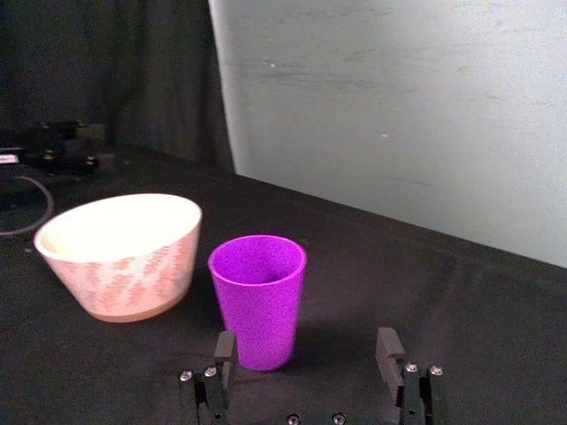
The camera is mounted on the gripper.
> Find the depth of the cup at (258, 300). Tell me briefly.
The scene depth at the cup at (258, 300) is 21.7 cm.
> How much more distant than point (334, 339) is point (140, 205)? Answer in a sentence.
Point (140, 205) is more remote from the camera than point (334, 339) by 7.4 cm.
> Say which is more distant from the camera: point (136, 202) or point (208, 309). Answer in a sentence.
In this photo, of point (136, 202) and point (208, 309), the more distant one is point (136, 202).
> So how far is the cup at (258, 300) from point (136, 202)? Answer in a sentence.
The estimated distance from point (136, 202) to the cup at (258, 300) is 21.1 cm.
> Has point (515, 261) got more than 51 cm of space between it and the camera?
No
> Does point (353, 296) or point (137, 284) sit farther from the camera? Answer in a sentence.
Of point (353, 296) and point (137, 284), the one farther from the camera is point (353, 296).
